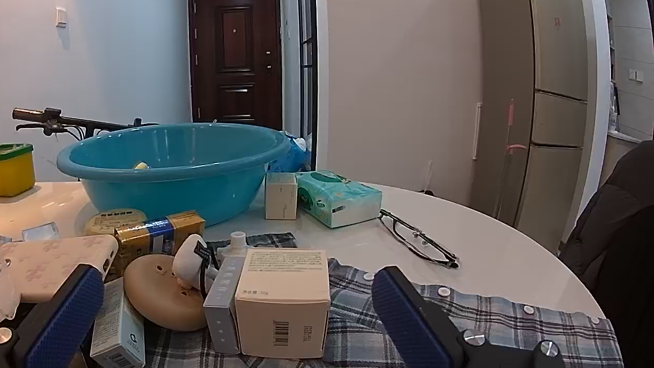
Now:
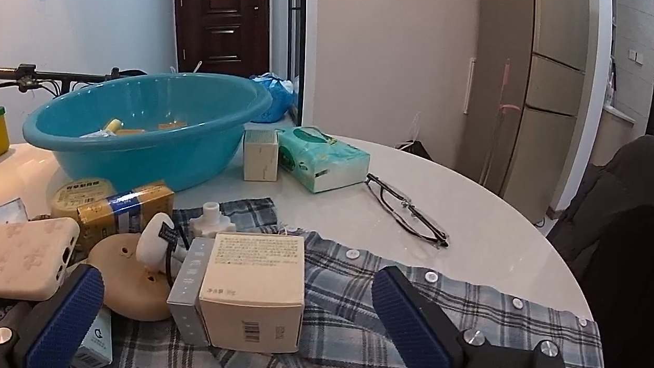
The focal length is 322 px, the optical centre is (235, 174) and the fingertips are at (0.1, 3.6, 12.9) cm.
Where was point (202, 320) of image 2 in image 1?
[235, 324]
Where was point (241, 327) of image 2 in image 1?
[272, 328]
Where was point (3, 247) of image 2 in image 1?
[40, 259]
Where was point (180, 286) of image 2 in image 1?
[215, 293]
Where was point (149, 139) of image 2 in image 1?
[180, 173]
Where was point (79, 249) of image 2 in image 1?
[114, 264]
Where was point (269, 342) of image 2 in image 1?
[297, 345]
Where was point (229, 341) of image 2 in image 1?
[258, 347]
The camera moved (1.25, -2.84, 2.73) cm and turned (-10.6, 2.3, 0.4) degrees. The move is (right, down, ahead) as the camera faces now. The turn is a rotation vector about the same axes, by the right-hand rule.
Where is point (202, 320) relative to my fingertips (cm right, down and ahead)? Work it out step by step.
In image 1: (235, 324)
Lens distortion: small
Corrected for the turn = (235, 324) rotated by (10.6, -2.3, -0.4) degrees = (223, 257)
Shift in y = 257 − 320 = -63 px
Pixels from centre = 257 − 174 = 83 px
Depth = (focal length × move down − pixels from centre × move ahead) ÷ shift = (322 × (-2.84) − 83 × 2.73) ÷ (-63) = (-914.48 − 226.59) ÷ (-63) = -1141.07 ÷ (-63) = 18.1 cm
Right of the camera ≈ -2.0 cm
Down from the camera ≈ 8.9 cm
From the fingertips = (right, down, depth) − fingertips = (-2.0, 8.9, 18.1) − (0.1, 3.6, 12.9) = (-2.1, 5.3, 5.2) cm
Would the fingertips close on that exact spot? no
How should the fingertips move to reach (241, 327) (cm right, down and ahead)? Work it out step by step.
In image 1: (272, 328)
Lens distortion: large, but it mostly cancels out here
Corrected for the turn = (272, 328) rotated by (10.6, -2.3, -0.4) degrees = (258, 259)
Shift in y = 259 − 327 = -68 px
Pixels from centre = 259 − 174 = 85 px
Depth = (focal length × move down − pixels from centre × move ahead) ÷ shift = (322 × (-2.84) − 85 × 2.73) ÷ (-68) = (-914.48 − 232.05) ÷ (-68) = -1146.53 ÷ (-68) = 16.9 cm
Right of the camera ≈ 0.4 cm
Down from the camera ≈ 8.7 cm
From the fingertips = (right, down, depth) − fingertips = (0.4, 8.7, 16.9) − (0.1, 3.6, 12.9) = (0.3, 5.1, 4.0) cm
Would the fingertips close on that exact spot? no
